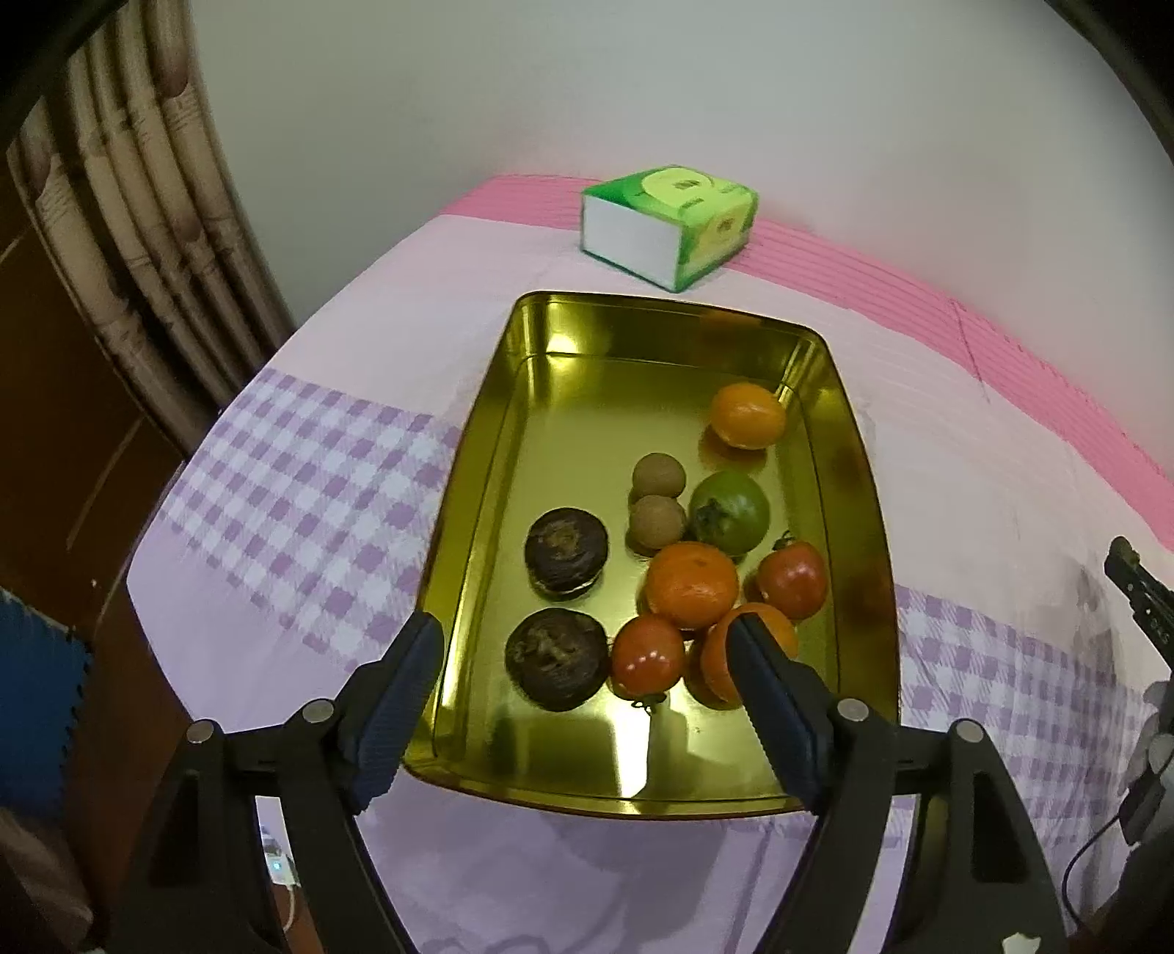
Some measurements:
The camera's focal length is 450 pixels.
Is the orange @ <690, 584> more than 0.74 in in width?
Options: Yes | No
-> Yes
Which is farther away in this picture, the green tomato @ <727, 508> or the gold tray @ <593, 382>?
Options: the gold tray | the green tomato
-> the gold tray
camera to the orange @ <690, 584> distance pls
Options: 6.6 in | 13.8 in
-> 6.6 in
